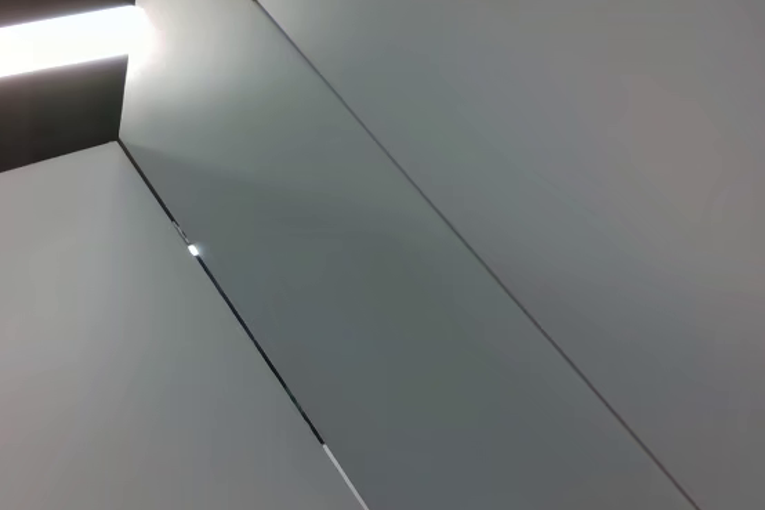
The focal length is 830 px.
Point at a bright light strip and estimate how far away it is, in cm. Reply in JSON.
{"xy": [113, 32], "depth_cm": 203.0}
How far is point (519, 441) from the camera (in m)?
0.738
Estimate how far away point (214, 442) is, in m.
0.991
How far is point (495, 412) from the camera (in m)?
0.754
